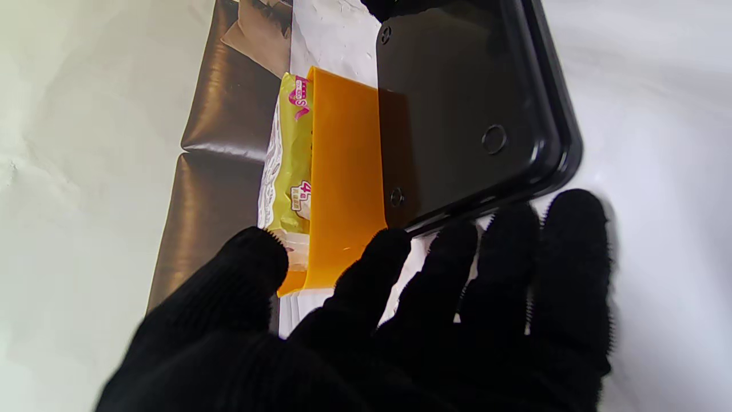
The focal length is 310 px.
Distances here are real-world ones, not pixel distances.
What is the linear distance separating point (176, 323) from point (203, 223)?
500 millimetres

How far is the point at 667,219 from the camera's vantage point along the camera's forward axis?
0.090 m

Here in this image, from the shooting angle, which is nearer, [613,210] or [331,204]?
[613,210]

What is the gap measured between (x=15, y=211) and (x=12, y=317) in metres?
0.137

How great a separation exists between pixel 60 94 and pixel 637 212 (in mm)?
687

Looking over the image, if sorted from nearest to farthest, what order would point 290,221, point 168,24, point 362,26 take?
1. point 290,221
2. point 362,26
3. point 168,24

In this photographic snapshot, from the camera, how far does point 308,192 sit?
0.668 ft

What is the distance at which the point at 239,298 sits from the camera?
2.90 inches

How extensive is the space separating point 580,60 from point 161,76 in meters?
0.657

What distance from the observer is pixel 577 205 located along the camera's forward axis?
0.296 ft

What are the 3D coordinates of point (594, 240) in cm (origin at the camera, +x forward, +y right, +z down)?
(8.5, 6.4, 0.8)

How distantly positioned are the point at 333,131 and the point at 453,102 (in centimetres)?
10.0

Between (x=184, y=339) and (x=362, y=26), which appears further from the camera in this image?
(x=362, y=26)

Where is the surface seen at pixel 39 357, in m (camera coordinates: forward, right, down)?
(0.376, -0.398, 0.181)

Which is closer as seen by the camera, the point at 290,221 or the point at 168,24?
the point at 290,221

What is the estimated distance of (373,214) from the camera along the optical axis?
0.692 feet

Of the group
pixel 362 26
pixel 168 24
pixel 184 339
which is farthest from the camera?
pixel 168 24

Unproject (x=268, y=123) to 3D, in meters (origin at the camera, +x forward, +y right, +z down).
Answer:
(0.644, -0.194, -0.180)

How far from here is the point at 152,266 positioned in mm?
465

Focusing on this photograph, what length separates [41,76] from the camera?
0.464 meters

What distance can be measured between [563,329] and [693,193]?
0.178ft

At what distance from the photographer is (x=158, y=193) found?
49.9 cm

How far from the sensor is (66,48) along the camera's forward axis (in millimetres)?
493
